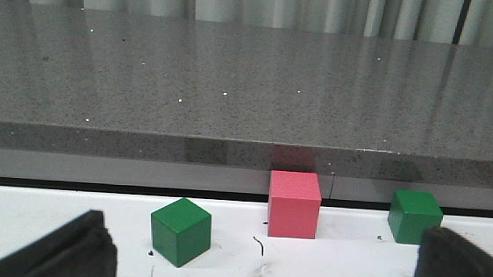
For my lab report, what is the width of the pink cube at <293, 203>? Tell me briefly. It measures about 6.1cm.
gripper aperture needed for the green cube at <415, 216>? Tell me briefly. 6.7cm, roughly.
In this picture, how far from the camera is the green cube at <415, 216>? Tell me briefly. Estimated at 51.9cm.
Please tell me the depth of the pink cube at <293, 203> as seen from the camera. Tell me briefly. The depth is 50.2cm.
